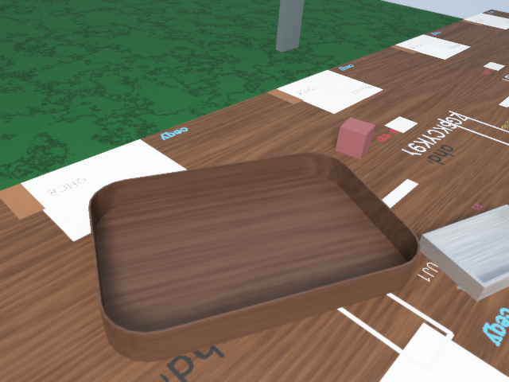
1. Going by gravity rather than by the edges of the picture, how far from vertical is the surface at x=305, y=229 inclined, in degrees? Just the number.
90
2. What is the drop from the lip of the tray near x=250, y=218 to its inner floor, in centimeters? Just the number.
2.4
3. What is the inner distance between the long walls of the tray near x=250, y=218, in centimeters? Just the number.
14.9
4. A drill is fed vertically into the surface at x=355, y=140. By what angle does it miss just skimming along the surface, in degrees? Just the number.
0
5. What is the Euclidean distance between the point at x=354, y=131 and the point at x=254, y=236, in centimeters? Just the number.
17.3
